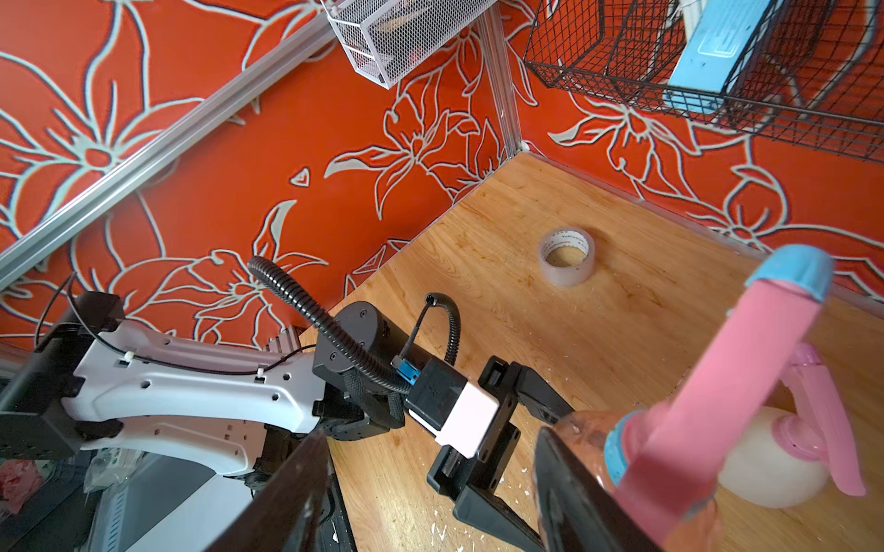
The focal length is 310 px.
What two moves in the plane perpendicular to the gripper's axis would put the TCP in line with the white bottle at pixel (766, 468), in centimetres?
29.3 cm right / 18.1 cm down.
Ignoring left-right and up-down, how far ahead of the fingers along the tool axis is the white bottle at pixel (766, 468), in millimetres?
111 mm.
